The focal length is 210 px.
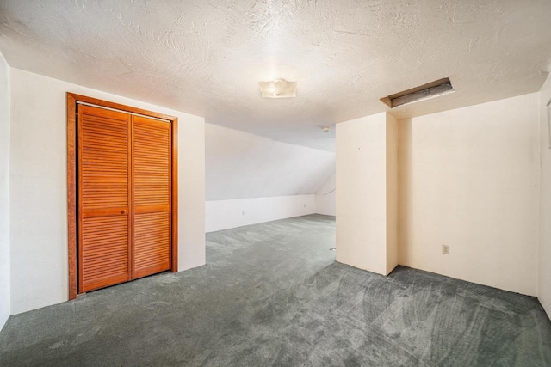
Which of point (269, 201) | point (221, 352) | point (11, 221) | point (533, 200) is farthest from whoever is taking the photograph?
point (269, 201)

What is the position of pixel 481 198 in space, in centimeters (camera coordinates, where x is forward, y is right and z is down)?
(243, 235, 17)

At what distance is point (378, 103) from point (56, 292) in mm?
3731

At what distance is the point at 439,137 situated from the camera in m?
2.71

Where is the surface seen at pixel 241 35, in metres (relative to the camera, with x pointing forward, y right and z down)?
(1.31, -0.21, -0.91)

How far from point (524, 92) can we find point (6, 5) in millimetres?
3997

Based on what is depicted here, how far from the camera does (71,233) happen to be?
6.61ft

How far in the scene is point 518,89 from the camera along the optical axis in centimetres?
206

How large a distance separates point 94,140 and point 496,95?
4.13 meters

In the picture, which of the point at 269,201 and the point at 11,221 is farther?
the point at 269,201

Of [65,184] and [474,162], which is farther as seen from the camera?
[474,162]

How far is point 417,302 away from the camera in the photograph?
2057 millimetres

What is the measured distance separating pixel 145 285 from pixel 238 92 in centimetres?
233

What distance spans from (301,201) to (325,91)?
5.51 m

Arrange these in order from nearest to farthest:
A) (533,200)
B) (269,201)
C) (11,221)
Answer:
(11,221) → (533,200) → (269,201)

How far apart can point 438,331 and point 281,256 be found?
2073 millimetres

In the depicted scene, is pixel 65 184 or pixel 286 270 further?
pixel 286 270

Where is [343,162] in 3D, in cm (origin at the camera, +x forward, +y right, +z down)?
(310, 98, -31)

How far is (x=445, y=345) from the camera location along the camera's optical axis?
4.94 ft

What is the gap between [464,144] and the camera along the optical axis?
100 inches

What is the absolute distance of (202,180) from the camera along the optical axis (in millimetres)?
3000

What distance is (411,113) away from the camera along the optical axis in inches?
107

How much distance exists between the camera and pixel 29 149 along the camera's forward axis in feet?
6.09
